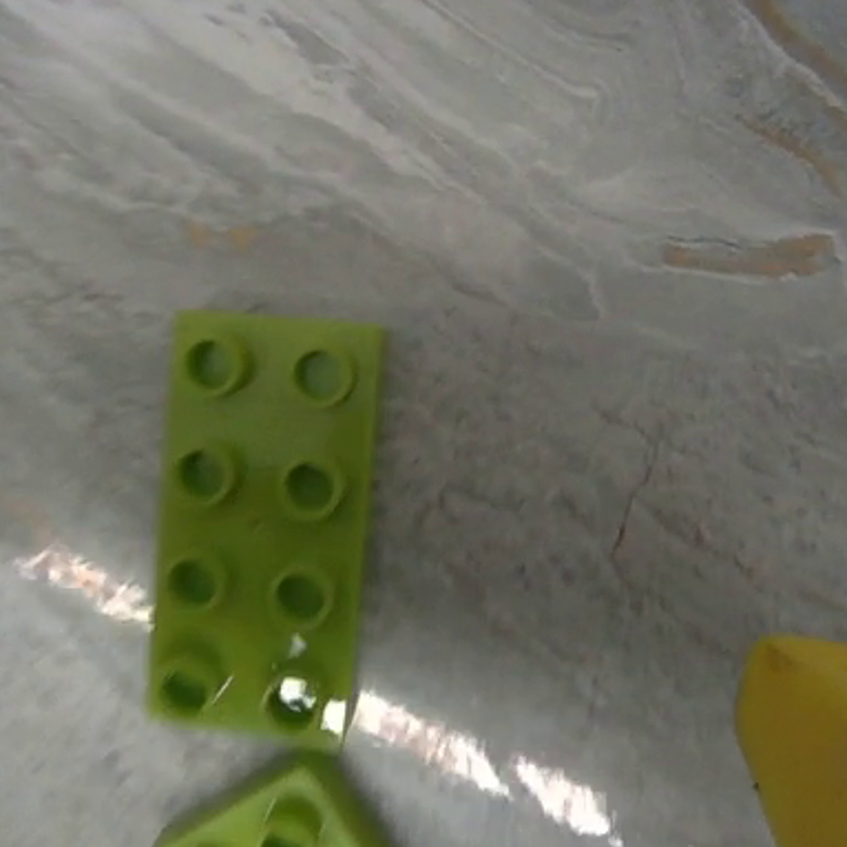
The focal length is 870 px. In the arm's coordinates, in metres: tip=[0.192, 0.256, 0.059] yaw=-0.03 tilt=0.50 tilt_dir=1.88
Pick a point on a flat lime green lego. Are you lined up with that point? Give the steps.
Flat lime green lego: at (268, 518)
Going straight down, the gripper lands at: (393, 593)
Error right in the picture ≈ -0.017 m
Error up in the picture ≈ 0.012 m
Picture right, in the arm's axes = (cos(yaw), sin(yaw)) = (cos(-0.03), sin(-0.03)) = (1.000, -0.030)
Picture up, in the arm's axes = (-sin(yaw), cos(yaw)) = (0.030, 1.000)
Move = error right × picture right + error up × picture up = -0.017 × (1.000, -0.030) + 0.012 × (0.030, 1.000) = (-0.017, 0.013) m
Goal = tip + move = (0.192, 0.256) + (-0.017, 0.013) = (0.175, 0.269) m
Length of the move = √((-0.017)² + 0.013²) = 0.021 m
Lined up (within 0.02 m)? 0.021 ≥ 0.02, so no
